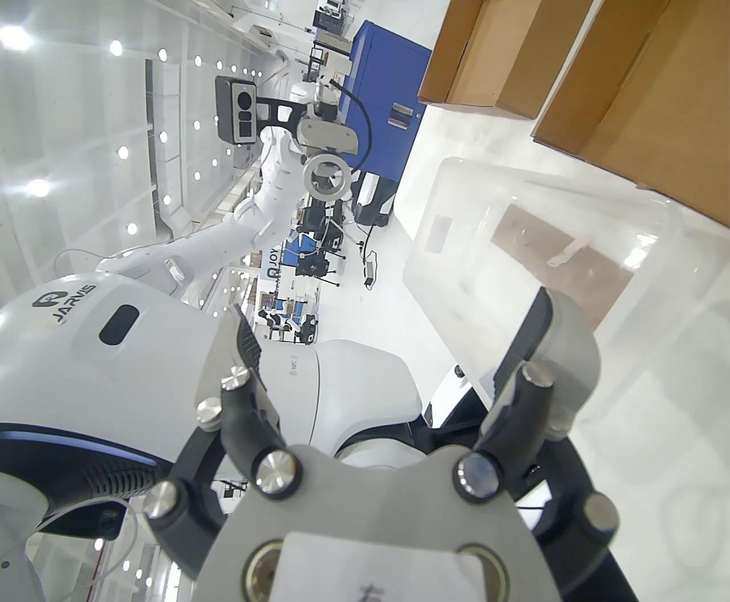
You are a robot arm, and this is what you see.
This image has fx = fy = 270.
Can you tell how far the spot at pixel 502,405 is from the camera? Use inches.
Around 3 inches.
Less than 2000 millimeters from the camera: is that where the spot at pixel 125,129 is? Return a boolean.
False
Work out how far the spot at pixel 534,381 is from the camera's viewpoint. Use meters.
Around 0.07 meters.
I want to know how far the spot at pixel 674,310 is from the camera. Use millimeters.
Around 203 millimeters.
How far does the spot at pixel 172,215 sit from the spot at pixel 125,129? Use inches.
Around 63 inches.
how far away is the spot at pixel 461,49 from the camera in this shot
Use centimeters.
Around 55 centimeters.
